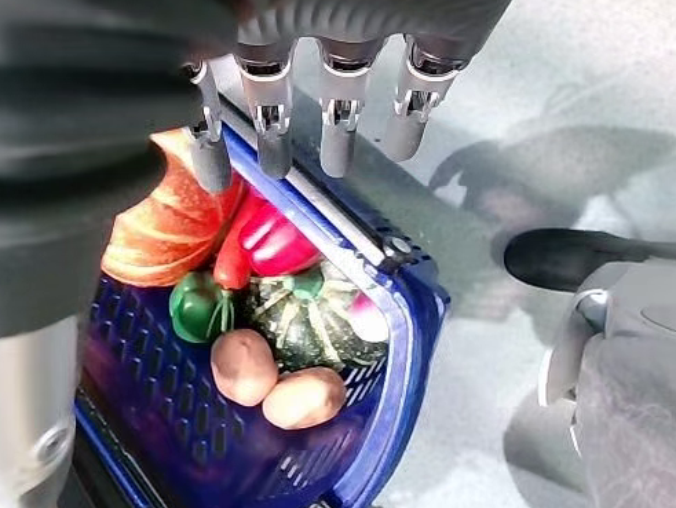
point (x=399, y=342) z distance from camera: 0.281 m
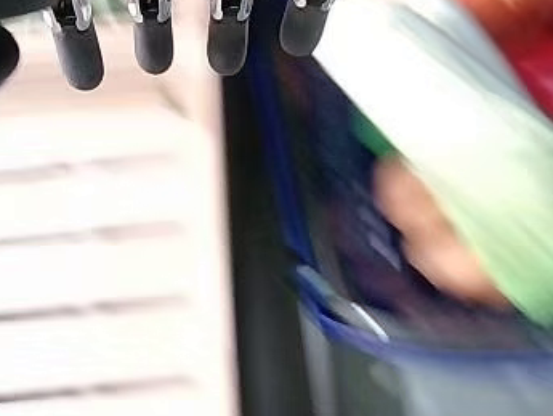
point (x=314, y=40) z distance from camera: 0.173 m
